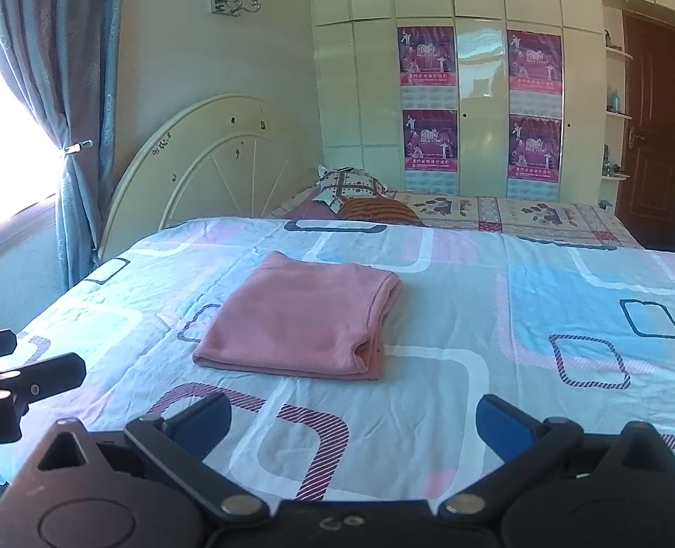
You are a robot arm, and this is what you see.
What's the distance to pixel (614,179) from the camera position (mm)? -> 2322 mm
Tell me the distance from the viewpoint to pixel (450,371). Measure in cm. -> 44.0 cm
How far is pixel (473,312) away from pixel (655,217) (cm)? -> 338.7 cm
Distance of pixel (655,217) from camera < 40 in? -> nope
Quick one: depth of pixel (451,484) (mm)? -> 302 mm
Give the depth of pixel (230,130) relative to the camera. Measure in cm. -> 159.4 cm
